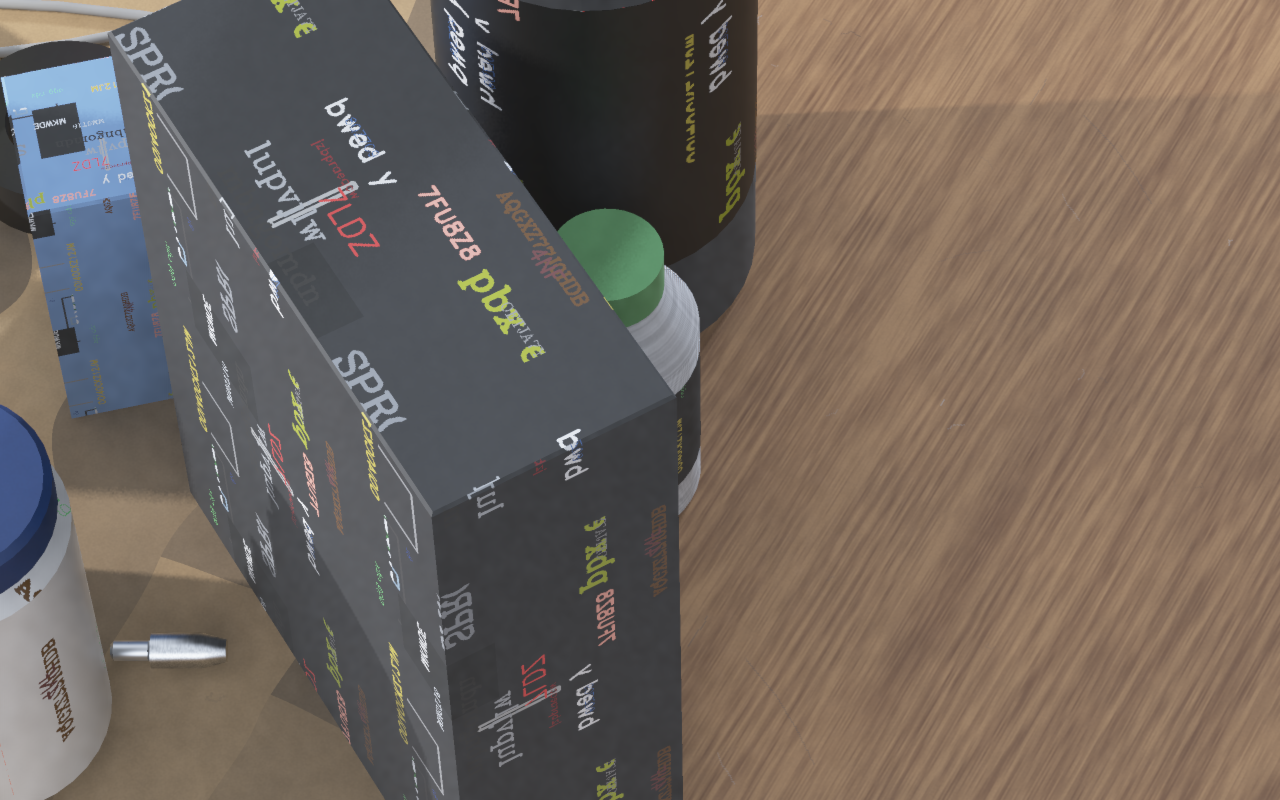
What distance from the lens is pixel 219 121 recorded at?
103.9cm

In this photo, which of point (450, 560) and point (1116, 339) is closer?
point (450, 560)

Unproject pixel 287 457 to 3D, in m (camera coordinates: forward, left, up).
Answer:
(1.084, 0.087, -0.014)

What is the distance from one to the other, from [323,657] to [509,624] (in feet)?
0.450

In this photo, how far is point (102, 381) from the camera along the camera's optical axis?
1224 mm

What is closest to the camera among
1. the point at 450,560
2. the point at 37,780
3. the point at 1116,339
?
the point at 450,560

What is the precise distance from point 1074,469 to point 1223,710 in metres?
0.086

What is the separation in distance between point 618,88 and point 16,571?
20.3cm

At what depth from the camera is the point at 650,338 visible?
115.0 centimetres

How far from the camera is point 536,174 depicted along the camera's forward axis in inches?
46.36

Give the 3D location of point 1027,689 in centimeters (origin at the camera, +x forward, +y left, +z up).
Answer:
(118.1, -10.4, -7.8)

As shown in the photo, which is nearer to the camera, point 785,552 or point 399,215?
point 399,215

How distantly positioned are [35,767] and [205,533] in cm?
9.8

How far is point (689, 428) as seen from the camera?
46.73 inches

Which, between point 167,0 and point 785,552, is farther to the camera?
point 167,0

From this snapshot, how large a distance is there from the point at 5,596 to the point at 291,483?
7.6cm

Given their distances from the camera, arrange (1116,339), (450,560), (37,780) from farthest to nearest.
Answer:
(1116,339), (37,780), (450,560)

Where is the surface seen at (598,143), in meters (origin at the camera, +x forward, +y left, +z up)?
(1.162, 0.011, 0.068)

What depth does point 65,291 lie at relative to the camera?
1187 millimetres

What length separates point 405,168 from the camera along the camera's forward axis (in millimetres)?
1030

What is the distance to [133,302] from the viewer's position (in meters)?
1.198

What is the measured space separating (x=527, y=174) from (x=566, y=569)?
7.32 inches

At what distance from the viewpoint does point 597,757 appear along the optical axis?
1.100m
